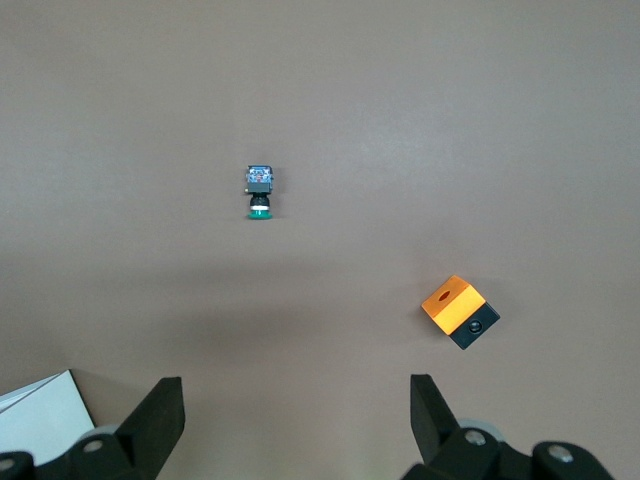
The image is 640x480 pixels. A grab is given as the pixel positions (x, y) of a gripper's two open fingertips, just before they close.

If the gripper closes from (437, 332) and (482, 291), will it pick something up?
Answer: Yes

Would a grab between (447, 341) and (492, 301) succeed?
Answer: Yes

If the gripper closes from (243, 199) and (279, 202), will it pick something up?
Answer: Yes

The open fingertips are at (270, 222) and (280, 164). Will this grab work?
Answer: No

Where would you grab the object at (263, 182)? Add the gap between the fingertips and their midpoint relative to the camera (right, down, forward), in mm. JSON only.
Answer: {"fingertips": [[242, 190], [278, 193]], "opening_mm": 56, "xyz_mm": [-94, -76, 590]}

